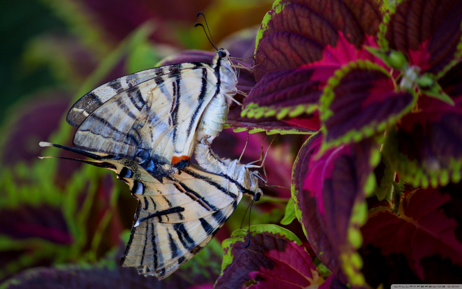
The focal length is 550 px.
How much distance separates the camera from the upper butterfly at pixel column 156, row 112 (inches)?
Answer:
5.7 inches
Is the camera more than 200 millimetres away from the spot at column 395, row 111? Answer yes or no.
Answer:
No
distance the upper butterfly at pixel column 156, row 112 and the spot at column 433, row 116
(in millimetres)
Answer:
71 millimetres
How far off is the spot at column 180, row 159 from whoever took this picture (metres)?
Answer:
0.148 metres
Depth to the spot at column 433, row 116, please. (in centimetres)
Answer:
10.7 centimetres
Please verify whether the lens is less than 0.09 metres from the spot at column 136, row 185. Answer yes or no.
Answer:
No
